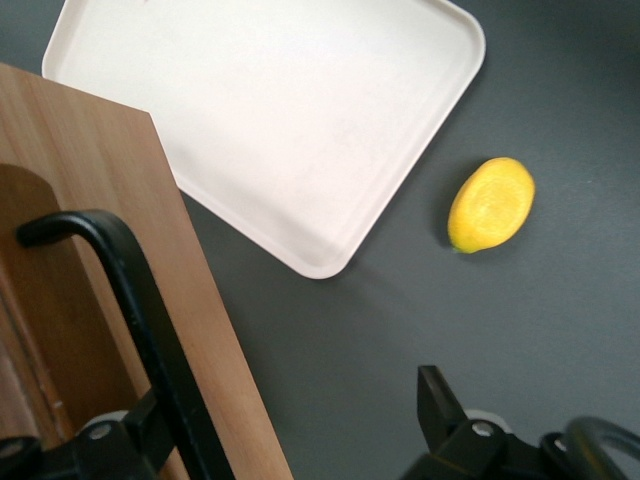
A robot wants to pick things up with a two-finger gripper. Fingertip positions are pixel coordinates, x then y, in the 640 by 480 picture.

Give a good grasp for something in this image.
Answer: [[444, 190], [526, 225]]

